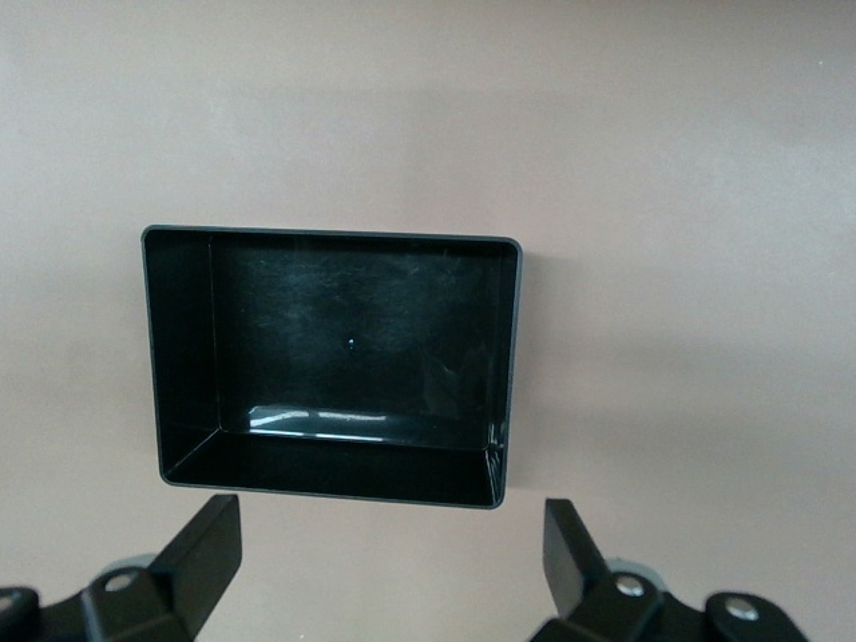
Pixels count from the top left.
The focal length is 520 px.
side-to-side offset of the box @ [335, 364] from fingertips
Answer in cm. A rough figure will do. left by 9 centimeters
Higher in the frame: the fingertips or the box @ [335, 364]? the box @ [335, 364]
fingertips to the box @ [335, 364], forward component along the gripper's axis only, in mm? approximately 382 millimeters
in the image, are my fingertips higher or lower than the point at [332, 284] lower
